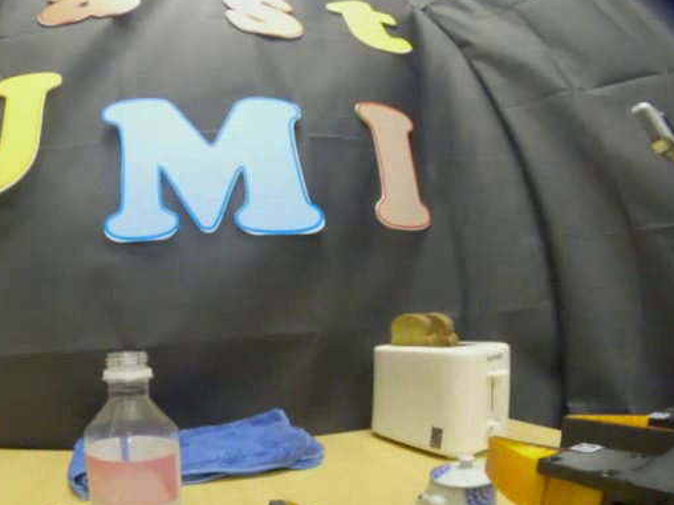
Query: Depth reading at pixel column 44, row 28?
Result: 26.4 in
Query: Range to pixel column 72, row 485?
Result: 13.8 in
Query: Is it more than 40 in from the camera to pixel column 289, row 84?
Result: no
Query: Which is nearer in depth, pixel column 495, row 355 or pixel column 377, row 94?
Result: pixel column 495, row 355
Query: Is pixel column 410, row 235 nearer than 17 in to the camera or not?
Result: no
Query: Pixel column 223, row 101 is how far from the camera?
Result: 30.2 in
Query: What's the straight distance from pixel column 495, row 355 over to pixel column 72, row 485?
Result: 23.1 in
